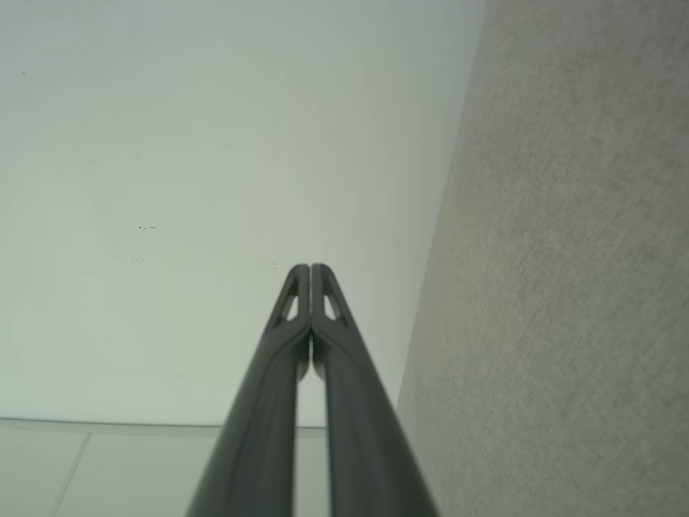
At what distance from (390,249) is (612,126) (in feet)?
1.67

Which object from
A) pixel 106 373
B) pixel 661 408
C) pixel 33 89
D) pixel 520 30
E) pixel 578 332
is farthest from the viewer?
pixel 106 373

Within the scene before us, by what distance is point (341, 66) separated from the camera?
51.5cm

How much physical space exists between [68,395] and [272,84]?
2.857 ft

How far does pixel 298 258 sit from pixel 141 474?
62.4cm

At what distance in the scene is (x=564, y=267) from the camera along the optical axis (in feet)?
0.65

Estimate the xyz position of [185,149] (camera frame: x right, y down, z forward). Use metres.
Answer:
(-0.263, -0.180, 0.550)

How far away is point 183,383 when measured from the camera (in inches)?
30.88

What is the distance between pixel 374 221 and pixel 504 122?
39.5 centimetres

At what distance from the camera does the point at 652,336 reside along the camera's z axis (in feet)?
0.50

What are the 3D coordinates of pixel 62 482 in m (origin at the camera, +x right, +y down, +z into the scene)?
(-0.624, 0.499, 0.690)

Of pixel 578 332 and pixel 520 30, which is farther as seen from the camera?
pixel 520 30

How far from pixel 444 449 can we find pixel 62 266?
71.2 centimetres

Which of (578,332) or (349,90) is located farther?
(349,90)

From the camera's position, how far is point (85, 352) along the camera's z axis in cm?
71.9

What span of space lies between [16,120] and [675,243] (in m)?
0.76

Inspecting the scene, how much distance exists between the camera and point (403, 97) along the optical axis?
21.45 inches

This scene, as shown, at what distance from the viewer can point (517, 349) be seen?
239 millimetres

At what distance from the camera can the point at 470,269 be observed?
12.18 inches

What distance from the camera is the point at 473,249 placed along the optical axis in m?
0.30

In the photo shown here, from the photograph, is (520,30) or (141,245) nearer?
(520,30)

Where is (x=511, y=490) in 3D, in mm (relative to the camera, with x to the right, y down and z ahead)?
(114, 159, 248)

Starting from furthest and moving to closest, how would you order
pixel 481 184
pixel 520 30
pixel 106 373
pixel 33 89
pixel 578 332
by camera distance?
pixel 106 373
pixel 33 89
pixel 481 184
pixel 520 30
pixel 578 332
